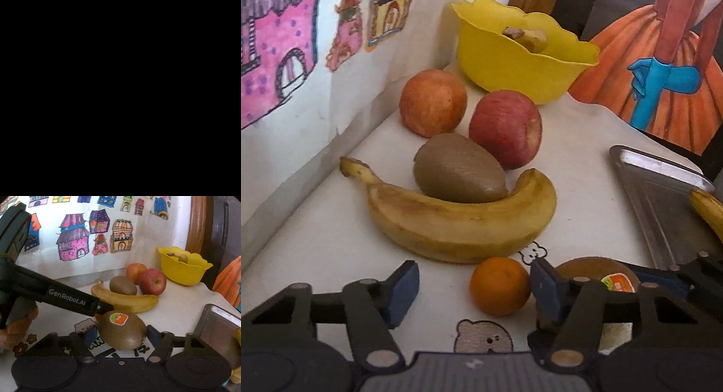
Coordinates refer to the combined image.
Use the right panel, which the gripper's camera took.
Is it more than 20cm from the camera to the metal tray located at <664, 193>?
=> Yes.
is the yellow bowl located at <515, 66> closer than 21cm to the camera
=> No.
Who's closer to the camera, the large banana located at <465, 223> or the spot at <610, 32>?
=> The large banana located at <465, 223> is closer.
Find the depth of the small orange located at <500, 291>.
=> The small orange located at <500, 291> sits about 16.0cm away.
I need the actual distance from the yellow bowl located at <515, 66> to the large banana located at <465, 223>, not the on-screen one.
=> It comes to 24.7cm.
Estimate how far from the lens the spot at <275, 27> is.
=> I'd say 10.2cm.
